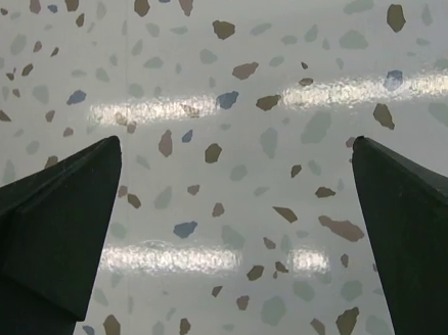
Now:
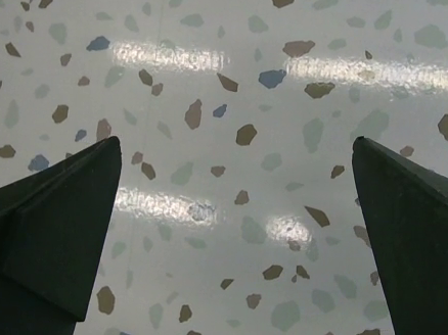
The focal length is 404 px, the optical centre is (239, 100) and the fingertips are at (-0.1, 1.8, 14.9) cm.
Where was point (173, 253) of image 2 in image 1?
[165, 271]
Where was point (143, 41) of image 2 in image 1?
[114, 88]
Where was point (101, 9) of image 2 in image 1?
[75, 67]
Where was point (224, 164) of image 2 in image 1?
[198, 183]
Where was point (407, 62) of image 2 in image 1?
[337, 65]
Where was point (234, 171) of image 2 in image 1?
[208, 186]
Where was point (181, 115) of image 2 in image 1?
[155, 146]
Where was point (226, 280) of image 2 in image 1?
[216, 287]
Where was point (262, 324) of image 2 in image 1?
[254, 323]
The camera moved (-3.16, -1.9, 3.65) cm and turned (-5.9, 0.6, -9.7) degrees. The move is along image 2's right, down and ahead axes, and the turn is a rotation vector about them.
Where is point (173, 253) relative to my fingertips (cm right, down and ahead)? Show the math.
In image 1: (165, 271)
Lens distortion: small
Corrected for the turn = (165, 271) rotated by (5.9, -0.6, 9.7) degrees = (140, 210)
Parallax in y = 210 - 253 = -43 px
Pixels from centre = 210 - 100 = 110 px
Depth = (focal length × move down - pixels from centre × move ahead) / parallax = (404 × (-1.9) - 110 × 3.65) / (-43) = (-767.6 - 401.5) / (-43) = -1169.1 / (-43) = 27.2 cm
Right of the camera = (x - centre x) × depth / focal length = (173 - 239) × 27.2 / 404 = -4.4 cm
Down from the camera = (y - centre y) × depth / focal length = (253 - 100) × 27.2 / 404 = 10.3 cm
Offset = (right, down, depth) - fingertips = (-4.4, 10.3, 27.2) - (-0.1, 1.8, 14.9) = (-4.3, 8.5, 12.3) cm
If I closed now, would that point be between the fingertips? no
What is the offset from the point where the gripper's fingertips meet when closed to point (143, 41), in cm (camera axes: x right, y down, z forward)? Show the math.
In image 1: (114, 88)
Lens distortion: small
Corrected for the turn = (114, 88) rotated by (5.9, -0.6, 9.7) degrees = (115, 25)
Parallax in x = 115 - 143 = -28 px
Pixels from centre = 115 - 239 = -124 px
Depth = (focal length × move right - pixels from centre × move ahead) / parallax = (404 × (-3.16) - (-124) × 3.65) / (-28) = (-1276.64 - (-452.6)) / (-28) = -824.04 / (-28) = 29.4 cm
Right of the camera = (x - centre x) × depth / focal length = (143 - 239) × 29.4 / 404 = -7.0 cm
Down from the camera = (y - centre y) × depth / focal length = (41 - 100) × 29.4 / 404 = -4.3 cm
Offset = (right, down, depth) - fingertips = (-7.0, -4.3, 29.4) - (-0.1, 1.8, 14.9) = (-6.9, -6.1, 14.5) cm
If I closed now, would that point be between the fingertips? no
